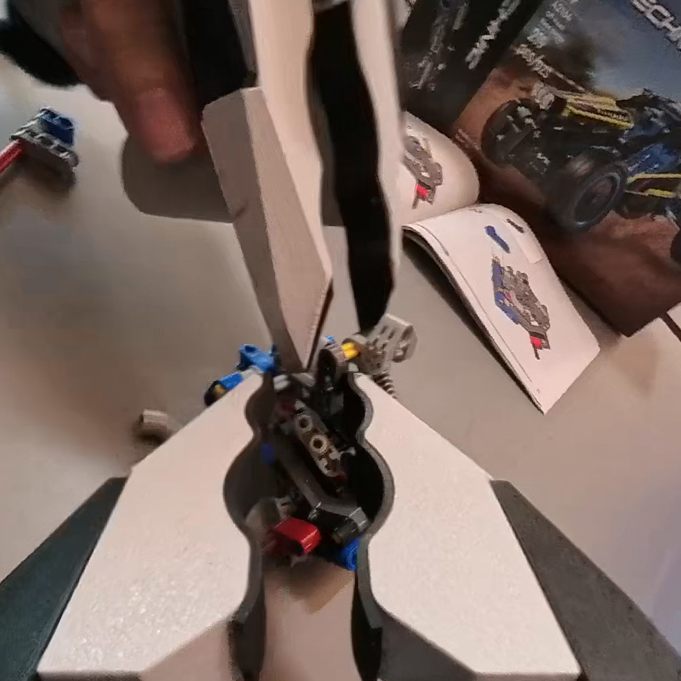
Could you estimate how far the open instruction booklet at column 512, row 301 is from the camera? 32.1 cm
So how far away from us is point column 42, row 652 in this picture? 5.7 cm
What's the depth to point column 247, row 412? 11.2 cm
What distance separates the small loose sub-assembly at column 38, row 145 from the camera? 20.3 cm
What's the distance to point column 411, row 487 from the camera position? 9.0 cm
